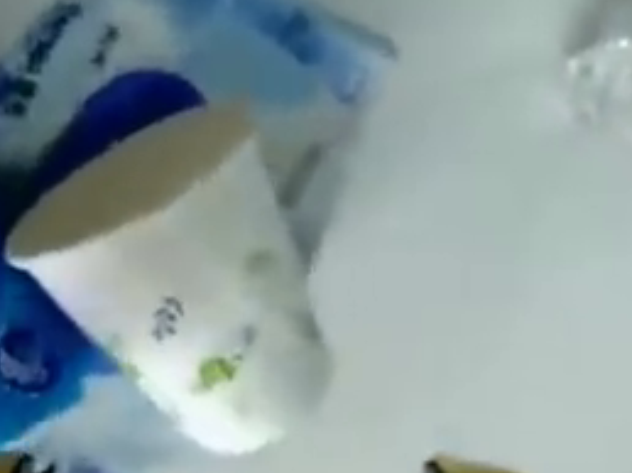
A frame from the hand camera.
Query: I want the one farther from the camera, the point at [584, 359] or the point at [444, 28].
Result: The point at [584, 359]
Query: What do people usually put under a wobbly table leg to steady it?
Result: A folded piece of paper or card
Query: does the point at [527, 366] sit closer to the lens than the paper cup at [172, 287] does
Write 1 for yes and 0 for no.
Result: 0
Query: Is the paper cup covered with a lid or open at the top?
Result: Open, with no lid
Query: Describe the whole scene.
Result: A white paper cup with small green and dark printed marks is on the left, in front of blue and white printed items that look like packaging. The rest of the view is mostly a plain, pale surface, with part of a clear, shiny object in the top right corner. The picture is rather blurry.
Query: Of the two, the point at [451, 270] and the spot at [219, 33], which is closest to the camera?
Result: The spot at [219, 33]
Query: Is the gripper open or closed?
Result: Open
